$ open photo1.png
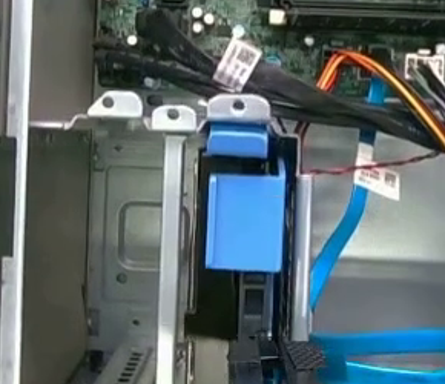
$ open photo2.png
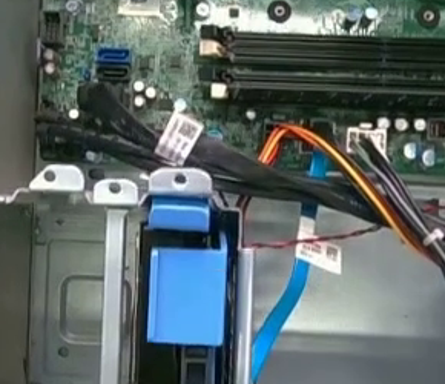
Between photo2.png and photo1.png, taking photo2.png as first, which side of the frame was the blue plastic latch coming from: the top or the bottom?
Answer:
the bottom
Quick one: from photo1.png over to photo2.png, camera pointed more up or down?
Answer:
up
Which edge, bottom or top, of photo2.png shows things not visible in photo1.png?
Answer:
top
